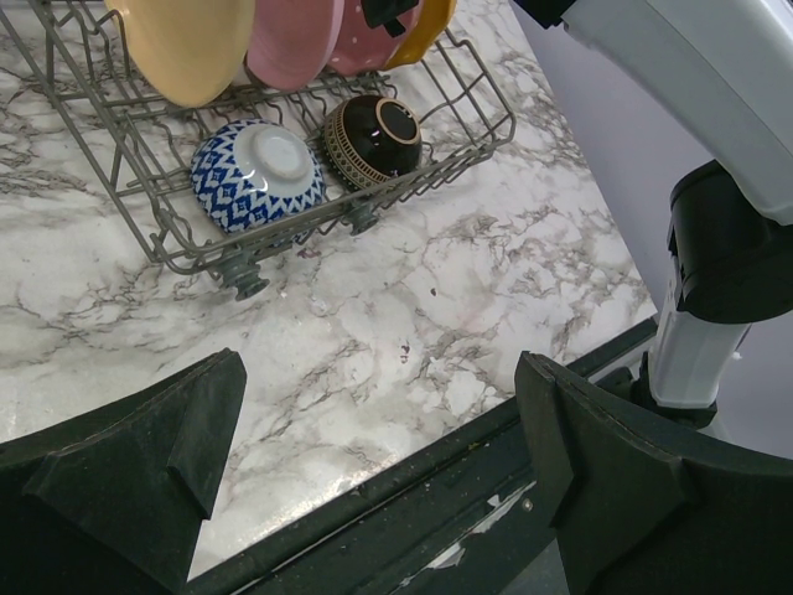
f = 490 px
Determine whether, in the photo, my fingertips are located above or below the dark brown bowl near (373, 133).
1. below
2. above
1.
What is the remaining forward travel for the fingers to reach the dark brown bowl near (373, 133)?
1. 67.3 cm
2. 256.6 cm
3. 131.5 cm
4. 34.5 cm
4.
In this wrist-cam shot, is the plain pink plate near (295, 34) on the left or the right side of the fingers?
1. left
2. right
1.
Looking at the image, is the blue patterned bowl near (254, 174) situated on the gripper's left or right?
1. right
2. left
2.
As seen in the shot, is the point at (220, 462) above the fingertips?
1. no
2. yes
1.
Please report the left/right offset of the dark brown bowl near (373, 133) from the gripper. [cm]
1.9 cm left.
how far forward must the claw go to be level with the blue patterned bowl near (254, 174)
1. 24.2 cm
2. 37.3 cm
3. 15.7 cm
1.
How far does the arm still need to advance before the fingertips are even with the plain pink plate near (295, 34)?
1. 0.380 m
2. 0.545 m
1.
